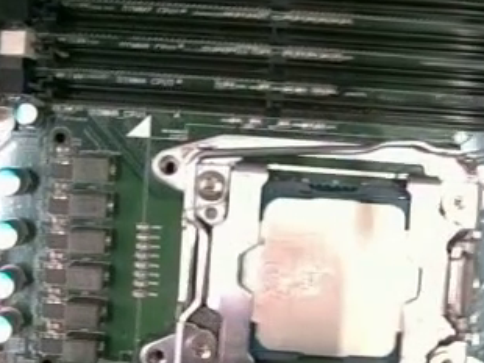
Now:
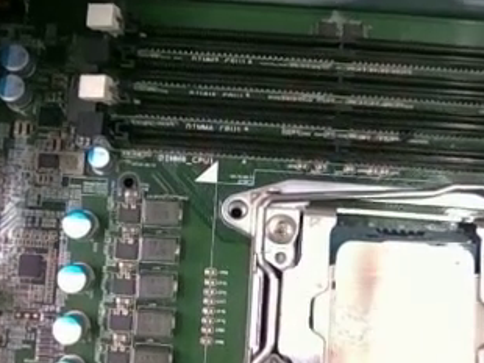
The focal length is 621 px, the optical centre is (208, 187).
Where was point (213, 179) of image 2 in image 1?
[145, 133]
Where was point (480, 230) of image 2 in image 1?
[412, 187]
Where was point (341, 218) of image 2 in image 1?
[273, 174]
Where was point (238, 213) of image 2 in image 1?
[170, 168]
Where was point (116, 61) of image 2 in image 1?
[38, 15]
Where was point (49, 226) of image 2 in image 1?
out of view
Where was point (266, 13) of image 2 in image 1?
out of view
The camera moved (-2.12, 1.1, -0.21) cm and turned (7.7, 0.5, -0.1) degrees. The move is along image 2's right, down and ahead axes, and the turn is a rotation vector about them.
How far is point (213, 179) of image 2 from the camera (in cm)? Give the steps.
Same point in image 1: (145, 133)
Lens distortion: small
With the camera's turn undone = (145, 133) rotated by (-7.7, -0.5, 0.1) degrees = (140, 216)
Shift in x = 140 − 213 = -73 px
Pixels from centre = 140 − 208 = -68 px
Depth = (focal length × move right − pixels from centre × move ahead) ÷ shift = (621 × (-2.12) − (-68) × (-0.21)) ÷ (-73) = (-1316.52 − 14.28) ÷ (-73) = -1330.8 ÷ (-73) = 18.2 cm
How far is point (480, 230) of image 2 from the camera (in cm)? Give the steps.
Same point in image 1: (412, 187)
Lens distortion: small
With the camera's turn undone = (412, 187) rotated by (-7.7, -0.5, 0.1) degrees = (408, 271)
Shift in x = 408 − 480 = -72 px
Pixels from centre = 408 − 208 = 200 px
Depth = (focal length × move right − pixels from centre × move ahead) ÷ shift = (621 × (-2.12) − 200 × (-0.21)) ÷ (-72) = (-1316.52 − (-42)) ÷ (-72) = -1274.52 ÷ (-72) = 17.7 cm
